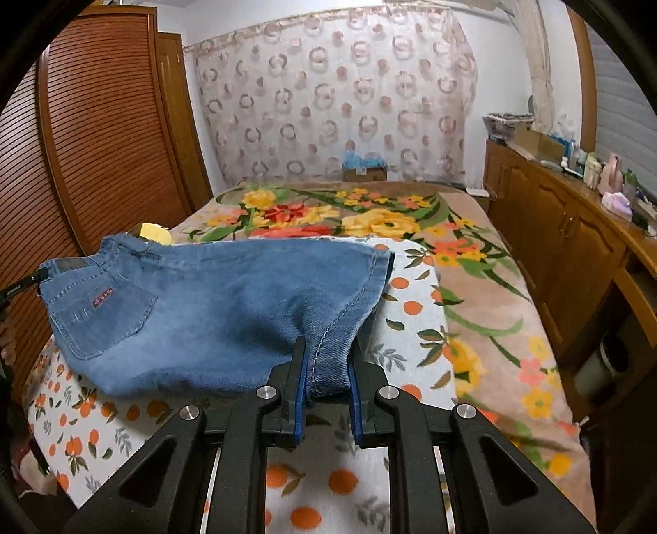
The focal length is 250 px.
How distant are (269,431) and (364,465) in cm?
15.0

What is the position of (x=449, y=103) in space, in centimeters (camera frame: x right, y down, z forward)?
(95.4, -135.8, 148.3)

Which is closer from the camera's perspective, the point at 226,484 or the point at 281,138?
the point at 226,484

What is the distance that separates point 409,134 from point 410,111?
20.2 centimetres

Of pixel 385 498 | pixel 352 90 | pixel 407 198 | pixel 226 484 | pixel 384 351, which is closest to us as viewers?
pixel 226 484

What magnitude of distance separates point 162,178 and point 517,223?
2.107 metres

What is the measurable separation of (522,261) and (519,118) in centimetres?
105.2

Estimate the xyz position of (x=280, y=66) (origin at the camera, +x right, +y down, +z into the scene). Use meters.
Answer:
(-0.347, -1.681, 1.503)

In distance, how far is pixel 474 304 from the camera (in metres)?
0.595

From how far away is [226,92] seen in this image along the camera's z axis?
5.481 feet

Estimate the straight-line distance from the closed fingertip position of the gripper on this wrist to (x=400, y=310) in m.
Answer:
0.173

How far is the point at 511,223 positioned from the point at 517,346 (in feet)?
4.495

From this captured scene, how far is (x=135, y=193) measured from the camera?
36.18 inches

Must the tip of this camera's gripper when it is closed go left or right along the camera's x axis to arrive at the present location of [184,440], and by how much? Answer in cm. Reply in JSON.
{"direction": "left", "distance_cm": 4.0}

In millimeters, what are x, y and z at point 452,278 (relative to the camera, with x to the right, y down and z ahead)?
(371, -9, 696)

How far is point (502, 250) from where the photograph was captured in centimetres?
80.2

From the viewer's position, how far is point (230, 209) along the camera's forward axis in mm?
1249

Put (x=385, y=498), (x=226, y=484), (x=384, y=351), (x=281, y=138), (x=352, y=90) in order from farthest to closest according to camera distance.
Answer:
(x=281, y=138)
(x=352, y=90)
(x=384, y=351)
(x=385, y=498)
(x=226, y=484)

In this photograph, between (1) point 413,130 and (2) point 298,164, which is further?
(2) point 298,164

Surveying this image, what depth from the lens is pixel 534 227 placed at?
1.142 meters

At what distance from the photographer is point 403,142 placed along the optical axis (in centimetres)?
178.0

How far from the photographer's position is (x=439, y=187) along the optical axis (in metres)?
1.339

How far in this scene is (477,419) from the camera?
6.0 centimetres

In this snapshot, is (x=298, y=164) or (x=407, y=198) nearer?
(x=407, y=198)

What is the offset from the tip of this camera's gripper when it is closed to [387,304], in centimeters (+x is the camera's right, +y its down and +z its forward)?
(6.9, -1.0, 16.2)

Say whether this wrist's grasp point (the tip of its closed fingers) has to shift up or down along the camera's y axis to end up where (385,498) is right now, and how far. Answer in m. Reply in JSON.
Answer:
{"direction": "down", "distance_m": 0.125}

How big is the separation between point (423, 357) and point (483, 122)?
87.41 inches
